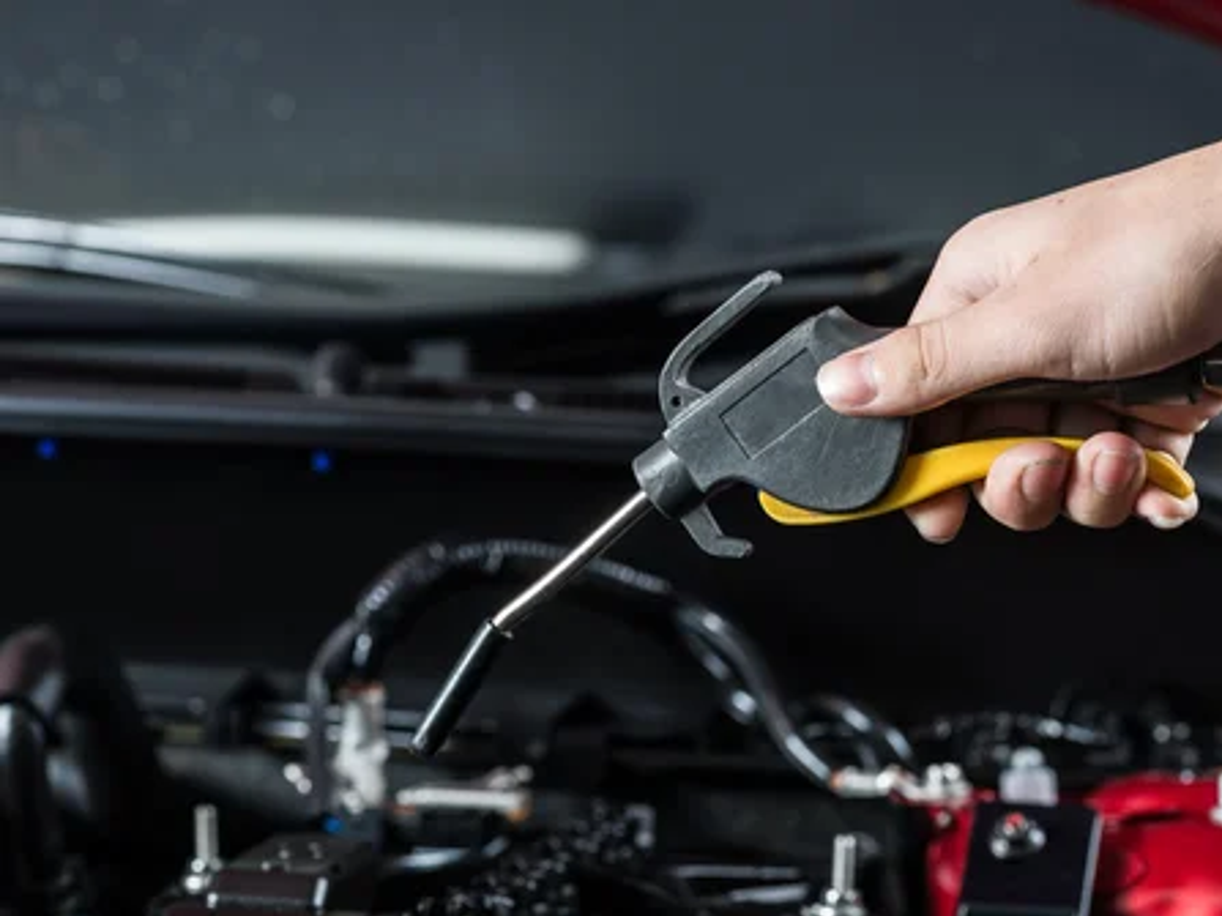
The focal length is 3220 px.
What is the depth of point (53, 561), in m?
1.175
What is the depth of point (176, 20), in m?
1.190
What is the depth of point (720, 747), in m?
1.096
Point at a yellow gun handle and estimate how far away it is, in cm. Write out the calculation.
Location: (960, 471)
Opposite edges: (758, 499), (1168, 455)
Size in pixels = √((1168 - 758)² + (499 - 455)²) = 412 px
Actual size ≈ 10.3 cm
Distance = focal length × actual size / size in pixels = 3220 × 10.3 / 412 = 80.5 cm
